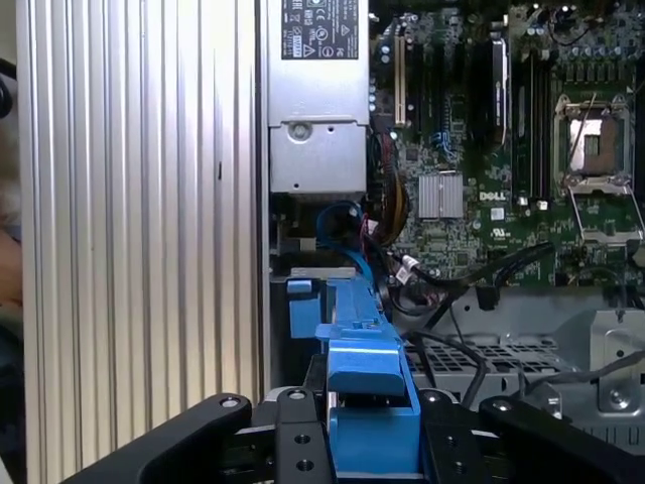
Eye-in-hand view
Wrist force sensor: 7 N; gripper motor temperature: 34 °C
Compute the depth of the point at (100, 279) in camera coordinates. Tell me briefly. 42.3 cm or so.
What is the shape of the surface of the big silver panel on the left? It is a rectangular panel with long, straight parallel ridges.
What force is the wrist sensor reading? 7 N
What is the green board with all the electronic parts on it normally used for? It connects a computer's parts so that they can work together.
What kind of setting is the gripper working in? It is working over the inside of an opened computer case.
